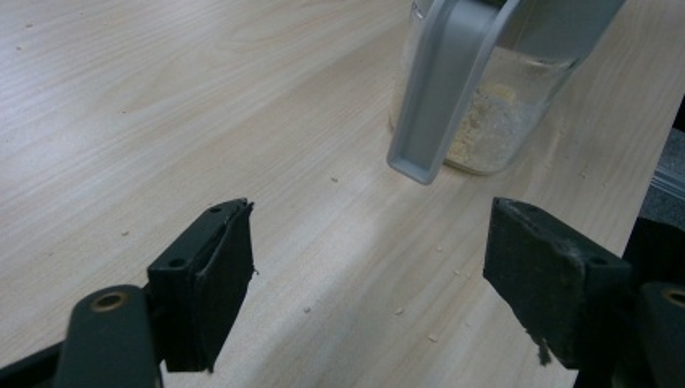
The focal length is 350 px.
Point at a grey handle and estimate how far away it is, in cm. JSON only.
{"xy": [464, 21], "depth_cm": 10.8}
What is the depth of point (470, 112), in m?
0.15
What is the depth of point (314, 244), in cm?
15.3
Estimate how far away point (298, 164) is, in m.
0.18
